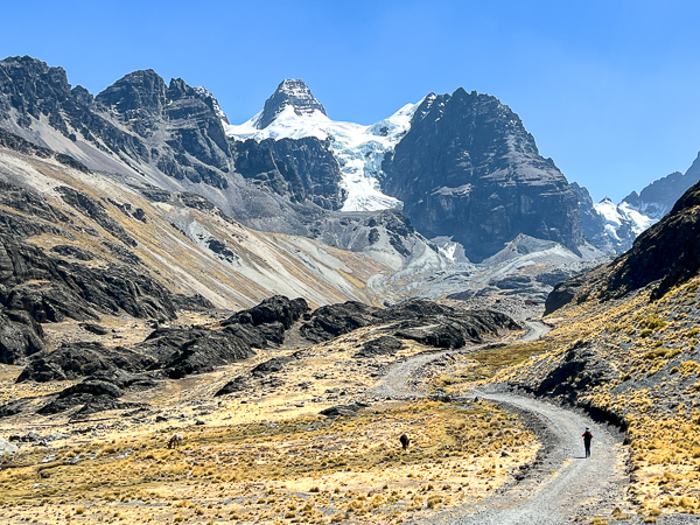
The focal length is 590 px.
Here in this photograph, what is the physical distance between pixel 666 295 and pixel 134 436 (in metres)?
58.4

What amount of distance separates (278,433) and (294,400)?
20004 millimetres

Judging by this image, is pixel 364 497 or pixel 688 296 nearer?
pixel 364 497

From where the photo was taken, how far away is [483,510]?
27719mm

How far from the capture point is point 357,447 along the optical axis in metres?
47.1

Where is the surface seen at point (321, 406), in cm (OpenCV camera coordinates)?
(-344, 1734, 7081)

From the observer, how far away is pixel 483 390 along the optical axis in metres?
74.1

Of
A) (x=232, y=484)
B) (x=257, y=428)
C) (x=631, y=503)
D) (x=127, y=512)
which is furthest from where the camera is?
(x=257, y=428)

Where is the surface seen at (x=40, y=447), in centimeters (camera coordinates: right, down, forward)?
(-2819, 1683, 5356)

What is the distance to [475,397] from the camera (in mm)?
68688

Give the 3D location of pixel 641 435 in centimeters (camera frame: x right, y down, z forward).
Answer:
(1906, 1134, 3853)

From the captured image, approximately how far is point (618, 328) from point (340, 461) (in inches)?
1492

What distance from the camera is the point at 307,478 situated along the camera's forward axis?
37250mm

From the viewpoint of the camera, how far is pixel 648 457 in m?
33.4

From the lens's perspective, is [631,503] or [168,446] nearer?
[631,503]

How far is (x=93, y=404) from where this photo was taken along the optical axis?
76500mm

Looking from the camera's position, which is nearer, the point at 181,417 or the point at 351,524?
the point at 351,524

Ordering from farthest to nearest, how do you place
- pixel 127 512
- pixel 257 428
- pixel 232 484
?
pixel 257 428, pixel 232 484, pixel 127 512

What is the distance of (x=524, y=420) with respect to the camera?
5150cm

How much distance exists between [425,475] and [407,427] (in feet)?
59.5

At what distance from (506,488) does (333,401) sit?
44.4 m

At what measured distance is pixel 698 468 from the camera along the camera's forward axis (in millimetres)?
29703

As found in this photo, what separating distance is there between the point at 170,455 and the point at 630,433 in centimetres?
3429
